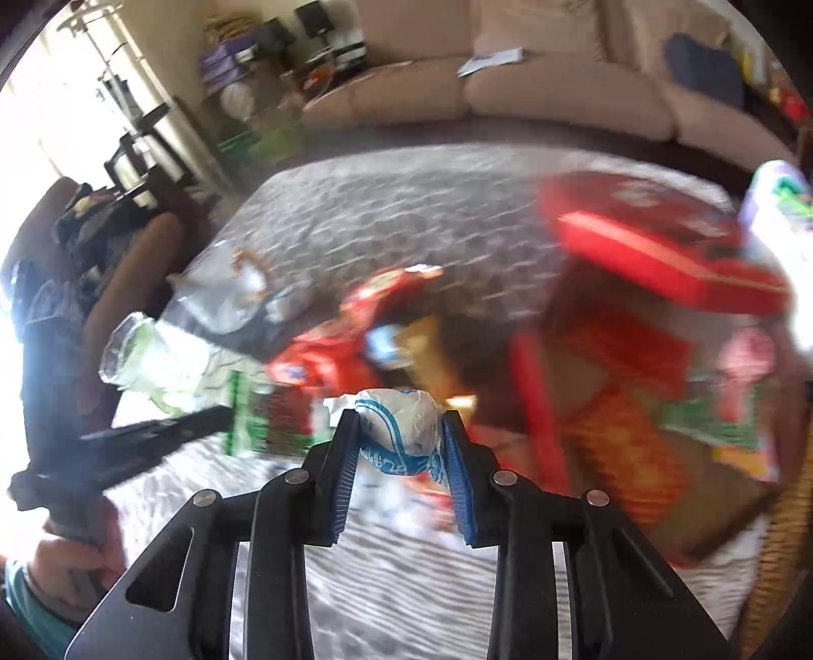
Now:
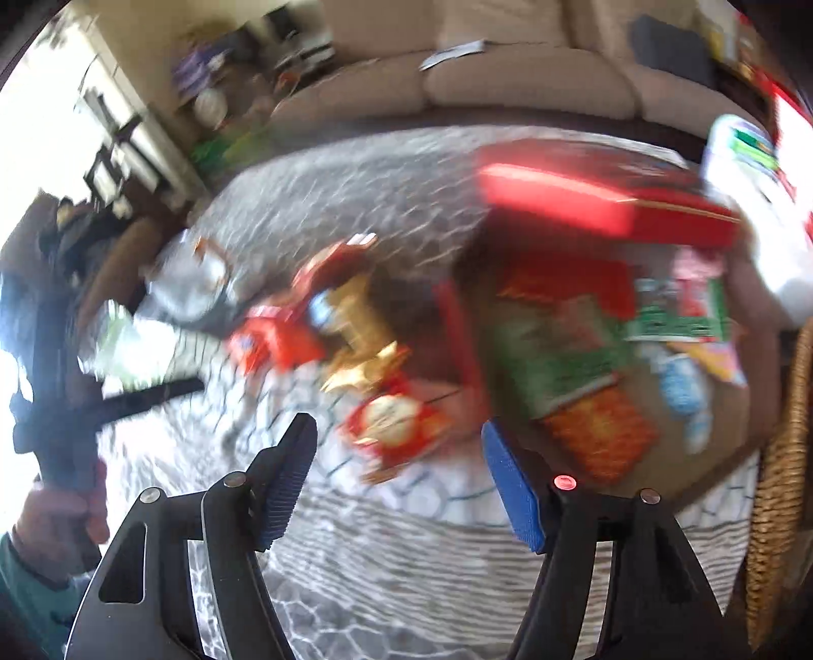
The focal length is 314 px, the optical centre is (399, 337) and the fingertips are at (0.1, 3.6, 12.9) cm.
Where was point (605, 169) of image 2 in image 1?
[676, 227]
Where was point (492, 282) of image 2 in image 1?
[560, 329]
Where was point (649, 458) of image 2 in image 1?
[683, 504]
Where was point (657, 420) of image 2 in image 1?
[695, 472]
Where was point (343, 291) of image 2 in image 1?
[412, 330]
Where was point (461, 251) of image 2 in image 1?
[534, 296]
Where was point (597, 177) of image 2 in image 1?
[675, 241]
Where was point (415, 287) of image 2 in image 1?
[481, 327]
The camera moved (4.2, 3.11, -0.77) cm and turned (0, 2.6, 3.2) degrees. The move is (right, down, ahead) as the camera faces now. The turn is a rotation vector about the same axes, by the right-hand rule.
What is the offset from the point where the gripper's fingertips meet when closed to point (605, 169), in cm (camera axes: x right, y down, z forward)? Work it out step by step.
In image 1: (676, 227)
Lens distortion: too large to triangulate
Estimated depth ≈ 16.5 cm
Right of the camera ≈ 14.9 cm
Down from the camera ≈ -12.1 cm
Offset = (right, down, depth) − fingertips = (14.9, -12.1, 16.5) − (0.1, 3.6, 12.9) = (14.8, -15.7, 3.6) cm
Between the fingers? no
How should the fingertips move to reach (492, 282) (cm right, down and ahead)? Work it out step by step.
In image 1: (560, 329)
Lens distortion: too large to triangulate
Estimated depth ≈ 23.4 cm
Right of the camera ≈ 7.2 cm
Down from the camera ≈ -4.3 cm
Offset = (right, down, depth) − fingertips = (7.2, -4.3, 23.4) − (0.1, 3.6, 12.9) = (7.1, -7.9, 10.5) cm
Between the fingers? no
